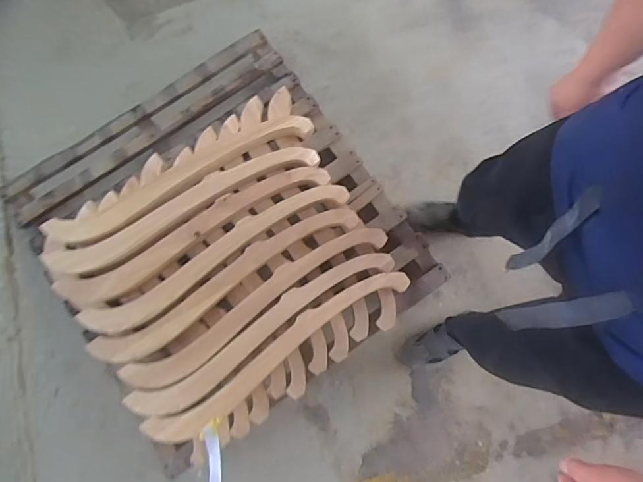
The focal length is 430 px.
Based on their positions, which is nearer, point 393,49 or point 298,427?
point 298,427

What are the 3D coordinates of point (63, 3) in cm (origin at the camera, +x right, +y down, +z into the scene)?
(-91.2, -83.9, 153.7)

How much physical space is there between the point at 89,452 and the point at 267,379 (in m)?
0.608

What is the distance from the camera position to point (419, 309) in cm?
128.3

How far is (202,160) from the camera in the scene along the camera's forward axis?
1.131 m

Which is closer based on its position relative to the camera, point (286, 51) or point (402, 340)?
point (402, 340)

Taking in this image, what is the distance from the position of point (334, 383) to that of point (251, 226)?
1.664ft

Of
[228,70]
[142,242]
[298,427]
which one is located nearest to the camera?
[142,242]

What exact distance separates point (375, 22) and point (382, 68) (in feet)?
0.584

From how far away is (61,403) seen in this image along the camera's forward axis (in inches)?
50.56

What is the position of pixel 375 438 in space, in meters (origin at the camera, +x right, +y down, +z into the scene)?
(0.152, 0.551, 1.215)

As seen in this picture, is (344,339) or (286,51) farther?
(286,51)

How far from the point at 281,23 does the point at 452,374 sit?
4.143 ft

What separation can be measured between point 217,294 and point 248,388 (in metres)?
0.237

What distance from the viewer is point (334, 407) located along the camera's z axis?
1.212 metres

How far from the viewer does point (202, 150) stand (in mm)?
1147

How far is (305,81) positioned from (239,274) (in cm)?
72.0

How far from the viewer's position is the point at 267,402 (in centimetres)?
107.4

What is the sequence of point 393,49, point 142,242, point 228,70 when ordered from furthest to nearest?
1. point 393,49
2. point 228,70
3. point 142,242

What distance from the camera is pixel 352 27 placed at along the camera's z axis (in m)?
1.489

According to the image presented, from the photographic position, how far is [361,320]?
3.668ft

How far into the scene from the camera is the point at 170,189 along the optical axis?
3.613 feet

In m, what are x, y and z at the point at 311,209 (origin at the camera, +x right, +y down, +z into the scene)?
(-0.026, -0.083, 1.127)
